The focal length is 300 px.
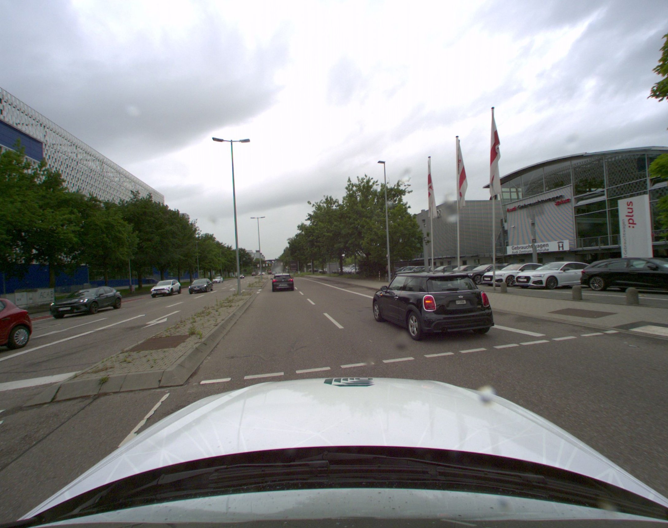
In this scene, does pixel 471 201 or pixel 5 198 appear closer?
pixel 5 198

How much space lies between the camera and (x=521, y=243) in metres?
35.4

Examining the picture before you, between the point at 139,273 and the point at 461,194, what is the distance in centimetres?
5228

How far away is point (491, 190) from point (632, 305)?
8047 mm

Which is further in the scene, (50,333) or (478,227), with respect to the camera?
(478,227)

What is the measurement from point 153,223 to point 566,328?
63.5 m

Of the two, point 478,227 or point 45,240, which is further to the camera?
point 478,227

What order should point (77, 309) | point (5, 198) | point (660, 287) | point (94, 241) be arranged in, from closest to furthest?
point (660, 287), point (77, 309), point (5, 198), point (94, 241)

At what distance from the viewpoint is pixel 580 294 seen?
11438 mm

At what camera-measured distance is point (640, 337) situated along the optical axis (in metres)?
5.33

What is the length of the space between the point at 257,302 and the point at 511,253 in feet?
106

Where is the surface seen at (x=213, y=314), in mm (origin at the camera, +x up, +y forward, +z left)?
(-1725, 10529, 4172)

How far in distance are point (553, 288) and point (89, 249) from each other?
46712mm

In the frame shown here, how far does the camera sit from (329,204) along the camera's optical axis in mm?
36084

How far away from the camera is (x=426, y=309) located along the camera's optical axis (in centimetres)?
570

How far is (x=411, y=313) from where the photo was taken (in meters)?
6.01

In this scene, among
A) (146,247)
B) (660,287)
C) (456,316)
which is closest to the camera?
(456,316)

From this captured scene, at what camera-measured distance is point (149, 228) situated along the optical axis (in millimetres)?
51064

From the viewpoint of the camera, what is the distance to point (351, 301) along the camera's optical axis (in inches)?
584

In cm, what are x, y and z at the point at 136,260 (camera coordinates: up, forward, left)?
(49, 4968, 3192)

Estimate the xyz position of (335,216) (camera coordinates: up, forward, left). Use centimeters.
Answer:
(556, 3546, -21)

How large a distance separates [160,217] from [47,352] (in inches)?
2018

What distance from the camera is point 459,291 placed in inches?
220
